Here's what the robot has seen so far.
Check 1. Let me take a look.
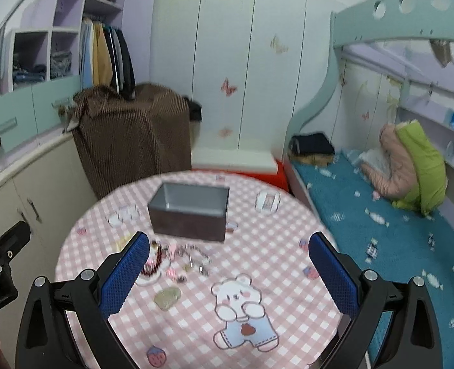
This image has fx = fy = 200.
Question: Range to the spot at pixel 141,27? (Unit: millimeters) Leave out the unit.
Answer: 1013

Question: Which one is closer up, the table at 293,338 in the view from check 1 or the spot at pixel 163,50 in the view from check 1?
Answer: table at 293,338 in the view from check 1

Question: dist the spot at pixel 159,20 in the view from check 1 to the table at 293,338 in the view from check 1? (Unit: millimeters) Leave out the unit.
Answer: 1770

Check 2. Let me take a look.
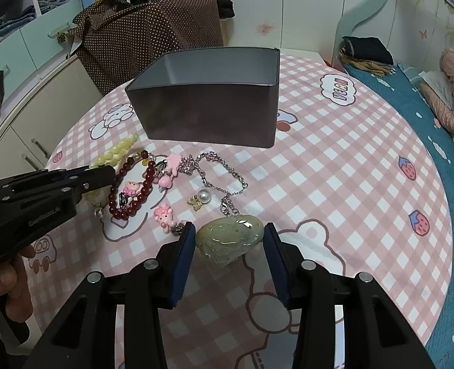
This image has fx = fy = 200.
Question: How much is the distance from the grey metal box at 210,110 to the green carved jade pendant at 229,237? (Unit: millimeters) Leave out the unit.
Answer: 105

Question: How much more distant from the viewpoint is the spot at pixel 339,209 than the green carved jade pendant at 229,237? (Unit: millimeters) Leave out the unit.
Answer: 23

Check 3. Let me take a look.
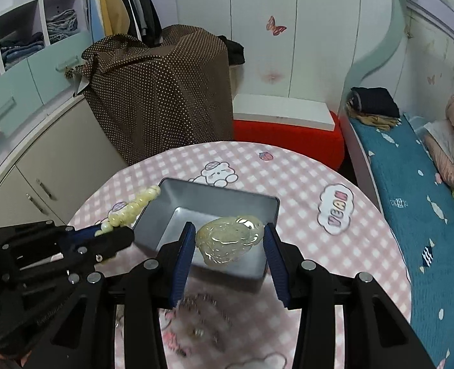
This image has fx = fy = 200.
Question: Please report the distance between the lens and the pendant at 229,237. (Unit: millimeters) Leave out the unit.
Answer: 120

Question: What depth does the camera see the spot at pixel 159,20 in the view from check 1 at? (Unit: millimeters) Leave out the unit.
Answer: 1040

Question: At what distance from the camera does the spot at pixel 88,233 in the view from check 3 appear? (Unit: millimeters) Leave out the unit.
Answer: 117

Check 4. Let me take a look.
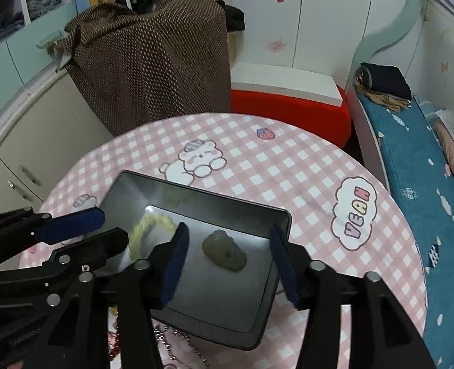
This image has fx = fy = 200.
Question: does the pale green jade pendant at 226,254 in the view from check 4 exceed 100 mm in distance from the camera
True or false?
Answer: true

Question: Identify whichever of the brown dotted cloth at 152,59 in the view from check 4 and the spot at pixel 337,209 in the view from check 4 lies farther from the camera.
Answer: brown dotted cloth at 152,59 in the view from check 4

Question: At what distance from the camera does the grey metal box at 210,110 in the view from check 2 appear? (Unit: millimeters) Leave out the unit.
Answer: 160

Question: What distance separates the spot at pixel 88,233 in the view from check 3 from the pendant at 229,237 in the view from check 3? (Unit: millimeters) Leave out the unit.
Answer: 104

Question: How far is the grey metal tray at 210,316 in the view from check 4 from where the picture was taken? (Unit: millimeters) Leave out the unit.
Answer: 144

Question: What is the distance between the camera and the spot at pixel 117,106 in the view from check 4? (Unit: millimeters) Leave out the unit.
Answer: 671

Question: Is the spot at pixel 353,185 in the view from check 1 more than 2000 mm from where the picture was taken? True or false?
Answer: false

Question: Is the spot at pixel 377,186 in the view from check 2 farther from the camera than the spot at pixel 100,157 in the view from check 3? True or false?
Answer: false

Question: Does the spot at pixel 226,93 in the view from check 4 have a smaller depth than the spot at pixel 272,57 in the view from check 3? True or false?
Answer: true

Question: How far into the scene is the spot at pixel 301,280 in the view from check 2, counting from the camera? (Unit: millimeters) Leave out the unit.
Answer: 72

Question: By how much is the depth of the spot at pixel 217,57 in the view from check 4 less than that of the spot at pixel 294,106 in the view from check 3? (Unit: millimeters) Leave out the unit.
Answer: 411

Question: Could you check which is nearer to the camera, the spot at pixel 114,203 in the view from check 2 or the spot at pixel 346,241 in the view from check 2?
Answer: spot at pixel 346,241 in the view from check 2

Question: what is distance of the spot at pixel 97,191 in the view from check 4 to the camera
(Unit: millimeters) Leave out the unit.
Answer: 226

